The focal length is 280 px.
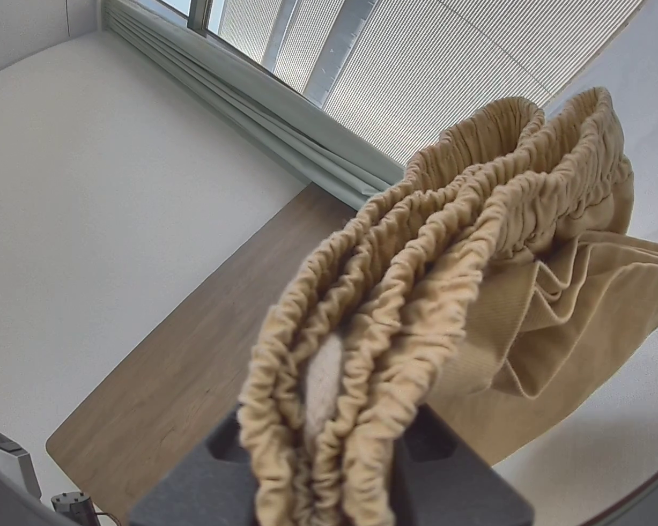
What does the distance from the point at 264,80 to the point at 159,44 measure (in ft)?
2.67

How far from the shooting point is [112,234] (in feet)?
2.89

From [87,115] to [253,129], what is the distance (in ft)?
3.00

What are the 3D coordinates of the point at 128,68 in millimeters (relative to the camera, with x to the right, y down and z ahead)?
(-1252, -1129, 1200)

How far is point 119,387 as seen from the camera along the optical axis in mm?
694

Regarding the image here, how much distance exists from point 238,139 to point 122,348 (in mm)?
1063

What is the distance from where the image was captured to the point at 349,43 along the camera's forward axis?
854 mm

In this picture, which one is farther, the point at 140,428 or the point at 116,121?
the point at 116,121

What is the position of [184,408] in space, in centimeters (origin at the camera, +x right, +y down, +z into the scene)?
(-42.1, 44.6, 74.3)

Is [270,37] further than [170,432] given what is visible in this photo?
Yes

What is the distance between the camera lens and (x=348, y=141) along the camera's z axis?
1.06m

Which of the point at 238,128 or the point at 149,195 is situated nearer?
the point at 149,195

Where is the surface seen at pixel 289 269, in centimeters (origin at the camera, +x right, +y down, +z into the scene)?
(-15.1, 2.8, 106.7)

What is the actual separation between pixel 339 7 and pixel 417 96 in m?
0.46

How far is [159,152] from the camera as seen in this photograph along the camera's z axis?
1.09 m

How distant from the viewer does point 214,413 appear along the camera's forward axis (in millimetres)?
768

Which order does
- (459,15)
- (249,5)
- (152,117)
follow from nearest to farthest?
(459,15) < (249,5) < (152,117)

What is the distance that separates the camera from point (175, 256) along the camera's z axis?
0.95 m

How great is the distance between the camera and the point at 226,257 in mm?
1020

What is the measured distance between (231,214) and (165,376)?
65.5cm

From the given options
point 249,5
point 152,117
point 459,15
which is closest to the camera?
point 459,15

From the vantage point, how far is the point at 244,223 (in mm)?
1106

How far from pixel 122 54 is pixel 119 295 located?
1.64m
